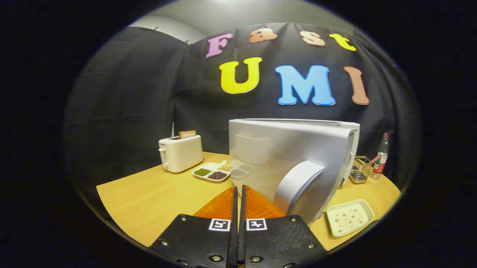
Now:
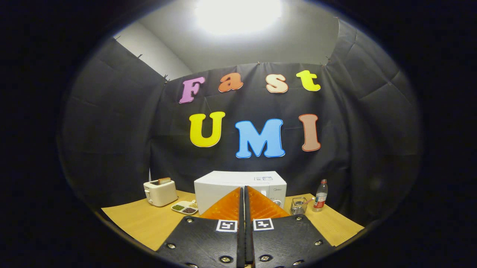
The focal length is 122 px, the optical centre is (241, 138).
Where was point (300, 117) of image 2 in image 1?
[345, 68]
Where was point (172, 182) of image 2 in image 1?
[197, 136]
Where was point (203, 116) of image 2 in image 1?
[236, 63]
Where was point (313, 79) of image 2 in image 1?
[347, 42]
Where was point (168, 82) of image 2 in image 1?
[190, 45]
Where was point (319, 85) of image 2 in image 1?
[354, 47]
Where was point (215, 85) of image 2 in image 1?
[245, 39]
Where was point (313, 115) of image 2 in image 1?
[357, 70]
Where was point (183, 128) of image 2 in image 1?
[212, 79]
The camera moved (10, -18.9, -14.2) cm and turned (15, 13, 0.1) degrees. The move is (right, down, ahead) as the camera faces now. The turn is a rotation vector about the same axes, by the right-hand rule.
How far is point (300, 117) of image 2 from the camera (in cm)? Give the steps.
Match in image 1: (345, 68)
Lens distortion: too large to triangulate
Depth ≈ 81.1 cm
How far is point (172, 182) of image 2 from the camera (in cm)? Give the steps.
Match in image 1: (197, 136)
Lens distortion: too large to triangulate
Depth ≈ 64.2 cm
